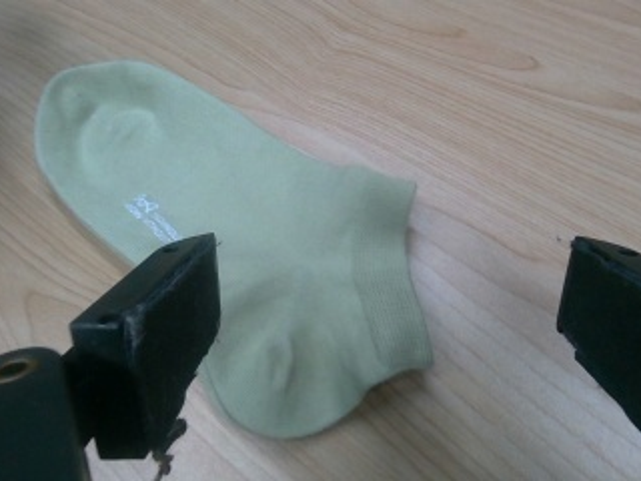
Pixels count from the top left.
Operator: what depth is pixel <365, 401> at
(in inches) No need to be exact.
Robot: It's about 6 in away.
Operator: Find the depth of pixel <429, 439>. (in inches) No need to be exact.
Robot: 5 in from the camera.
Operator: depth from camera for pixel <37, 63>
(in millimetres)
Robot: Roughly 252 mm.
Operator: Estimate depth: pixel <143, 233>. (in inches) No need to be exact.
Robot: I'd say 7 in.
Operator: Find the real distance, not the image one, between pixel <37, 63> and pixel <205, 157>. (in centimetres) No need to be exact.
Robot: Around 14 cm, point to point.
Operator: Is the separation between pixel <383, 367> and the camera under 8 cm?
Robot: No.
